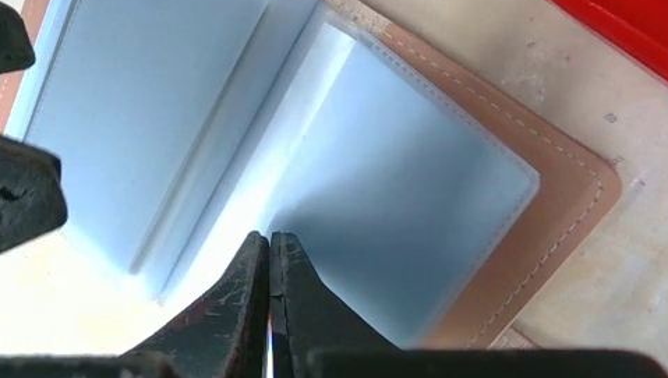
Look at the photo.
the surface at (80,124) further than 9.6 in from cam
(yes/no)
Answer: no
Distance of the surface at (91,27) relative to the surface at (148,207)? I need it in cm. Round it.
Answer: 5 cm
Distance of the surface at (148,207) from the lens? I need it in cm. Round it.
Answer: 16 cm
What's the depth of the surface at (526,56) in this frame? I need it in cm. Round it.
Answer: 13 cm
